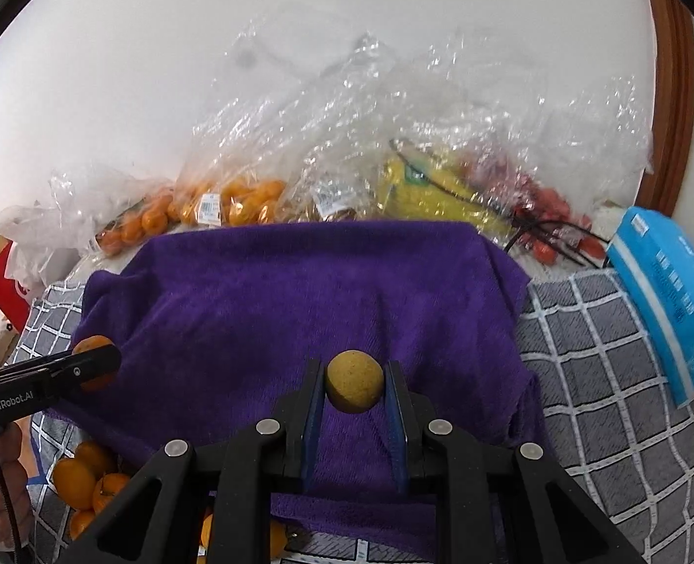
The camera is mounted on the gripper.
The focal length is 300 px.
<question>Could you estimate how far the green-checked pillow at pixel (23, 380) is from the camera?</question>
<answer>I don't see any green-checked pillow in this image.</answer>
<question>Find the purple towel and give the pixel.</question>
<answer>(299, 302)</answer>
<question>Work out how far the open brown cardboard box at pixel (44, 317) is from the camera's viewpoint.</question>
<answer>I don't see an open brown cardboard box.</answer>
<question>Locate a small yellow-brown fruit and estimate the distance from the camera (centimeters).</question>
<answer>(353, 387), 10.9 cm</answer>
